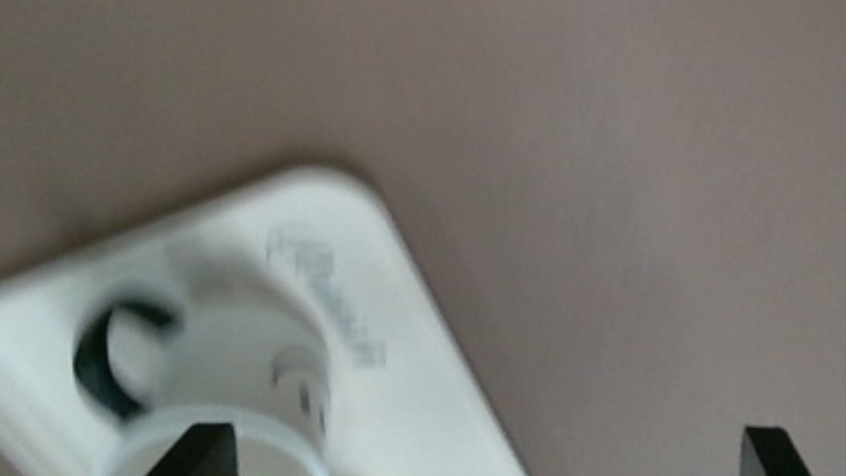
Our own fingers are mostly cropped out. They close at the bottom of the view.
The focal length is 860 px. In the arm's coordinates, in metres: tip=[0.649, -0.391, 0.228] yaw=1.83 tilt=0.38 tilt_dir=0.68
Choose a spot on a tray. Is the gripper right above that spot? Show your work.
Tray: pixel (437, 373)
Going straight down, the gripper lands at: (429, 71)
Gap right in the image ≈ -0.008 m
Gap up in the image ≈ -0.164 m
Image right, in the arm's axes = (cos(yaw), sin(yaw)) = (cos(1.83), sin(1.83)) = (-0.256, 0.967)
Image up, in the arm's axes = (-sin(yaw), cos(yaw)) = (-0.967, -0.256)
Move = gap right * image right + gap up * image up = -0.008 * (-0.256, 0.967) + (-0.164) * (-0.967, -0.256) = (0.161, 0.034) m
New position = tip + move = (0.649, -0.391) + (0.161, 0.034) = (0.810, -0.357) m
Distance to move = sqrt(0.161^2 + 0.034^2) = 0.165 m
Lined up (within 0.02 m)? 0.165 >= 0.02, so no
